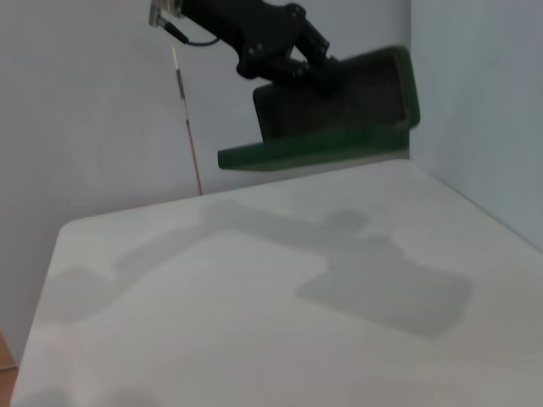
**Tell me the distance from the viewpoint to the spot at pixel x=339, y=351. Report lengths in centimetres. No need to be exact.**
48 cm

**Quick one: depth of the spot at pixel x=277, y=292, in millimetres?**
565 mm

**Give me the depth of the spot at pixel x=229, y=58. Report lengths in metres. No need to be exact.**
0.79 m

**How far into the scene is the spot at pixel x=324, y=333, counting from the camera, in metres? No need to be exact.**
0.50 m

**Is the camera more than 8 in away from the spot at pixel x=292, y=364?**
yes

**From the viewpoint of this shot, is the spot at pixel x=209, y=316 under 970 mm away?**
yes

